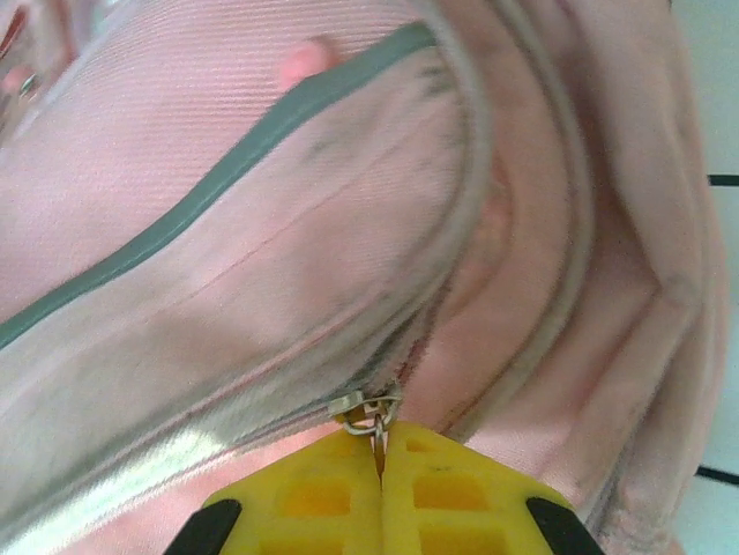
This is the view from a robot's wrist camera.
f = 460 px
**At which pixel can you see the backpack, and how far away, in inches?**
(232, 266), 4.2 inches

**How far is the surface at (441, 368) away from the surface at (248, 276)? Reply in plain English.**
The estimated distance from the surface at (248, 276) to the surface at (441, 368) is 2.0 inches.

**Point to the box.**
This photo doesn't show any box.

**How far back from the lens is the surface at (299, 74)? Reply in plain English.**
The image puts the surface at (299, 74) at a depth of 4.3 inches.

